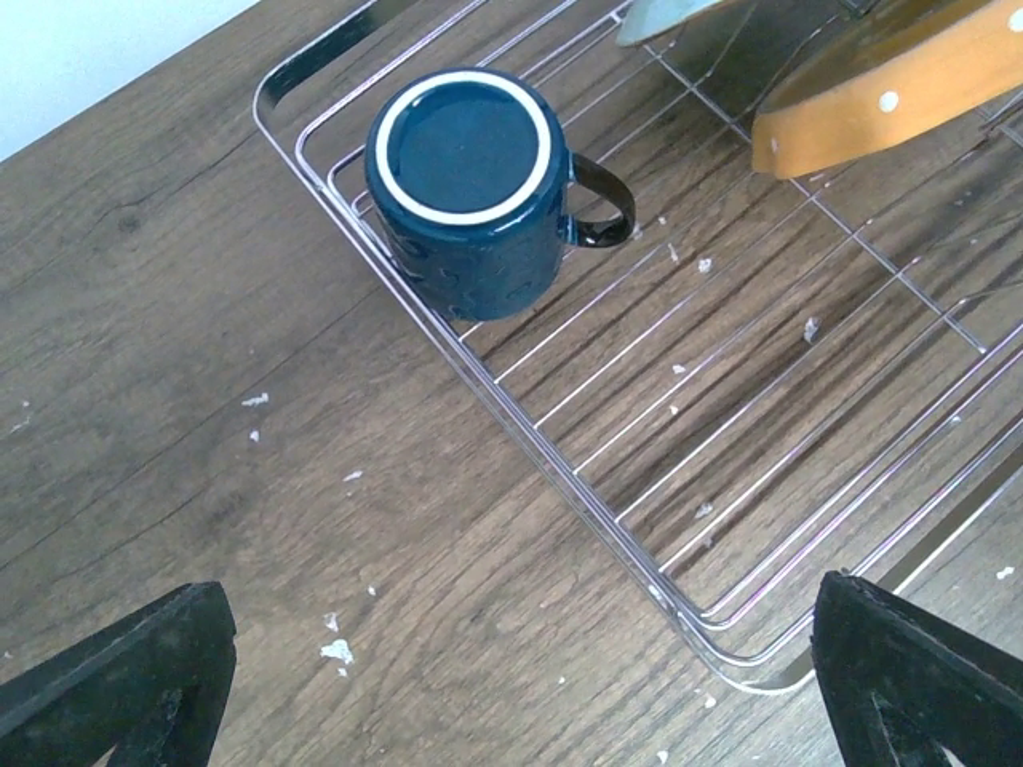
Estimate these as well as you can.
Teleop here, how wide is the dark blue mug so I can set the jaws, in m? Answer in JSON.
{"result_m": 0.085}

